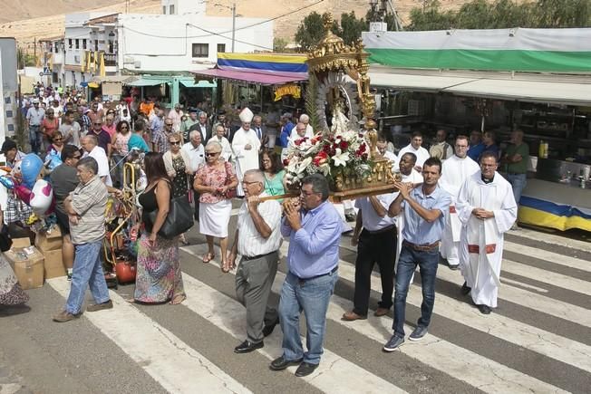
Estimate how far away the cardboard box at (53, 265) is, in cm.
817.2
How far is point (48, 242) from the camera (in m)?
8.10
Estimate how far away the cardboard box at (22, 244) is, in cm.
855.5
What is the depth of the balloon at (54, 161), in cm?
917.2
